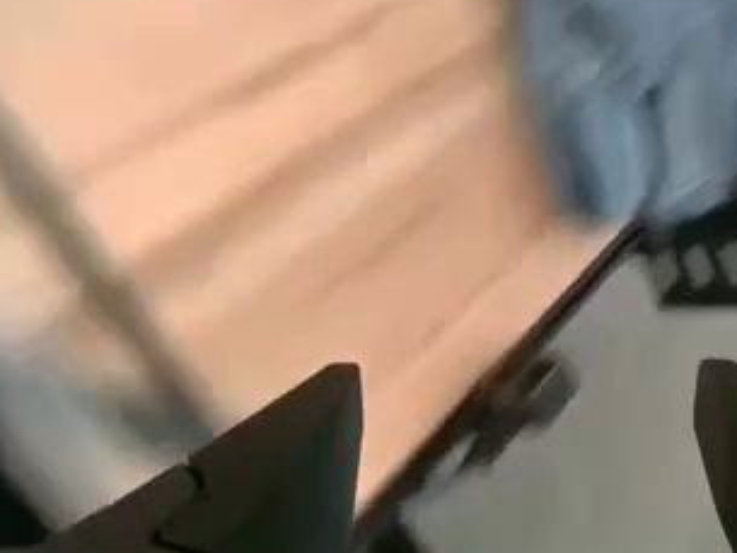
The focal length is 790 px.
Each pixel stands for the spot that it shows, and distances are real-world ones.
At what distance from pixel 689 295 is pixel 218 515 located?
91.5cm

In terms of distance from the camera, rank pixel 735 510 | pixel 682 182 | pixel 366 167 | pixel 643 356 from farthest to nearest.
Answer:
pixel 643 356 > pixel 682 182 > pixel 366 167 > pixel 735 510

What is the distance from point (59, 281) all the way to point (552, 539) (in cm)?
172.3

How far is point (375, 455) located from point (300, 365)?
7.1cm

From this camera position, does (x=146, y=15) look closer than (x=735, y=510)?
No

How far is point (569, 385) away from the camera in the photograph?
1.558 ft

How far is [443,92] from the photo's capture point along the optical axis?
499 millimetres

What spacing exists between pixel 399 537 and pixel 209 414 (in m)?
0.145

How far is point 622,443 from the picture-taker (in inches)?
79.78

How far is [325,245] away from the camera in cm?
44.0

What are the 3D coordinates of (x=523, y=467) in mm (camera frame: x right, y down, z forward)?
(361, 443, 1804)

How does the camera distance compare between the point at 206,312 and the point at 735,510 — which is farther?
the point at 206,312

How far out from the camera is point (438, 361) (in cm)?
48.1

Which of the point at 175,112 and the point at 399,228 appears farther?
the point at 399,228

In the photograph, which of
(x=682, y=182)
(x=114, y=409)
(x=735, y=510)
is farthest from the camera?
(x=682, y=182)

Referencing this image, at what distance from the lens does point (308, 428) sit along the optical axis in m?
0.085

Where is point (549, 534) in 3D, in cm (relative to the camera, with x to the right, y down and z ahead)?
(43.4, 61.7, 184.8)

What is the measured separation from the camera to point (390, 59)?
0.475 meters

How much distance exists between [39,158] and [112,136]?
3.4cm

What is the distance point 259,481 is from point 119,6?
0.359 meters

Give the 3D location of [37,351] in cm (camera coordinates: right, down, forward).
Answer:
(-14.0, 3.2, 35.0)

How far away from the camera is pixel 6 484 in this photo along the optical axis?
1.110 ft

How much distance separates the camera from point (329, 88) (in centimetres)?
44.7
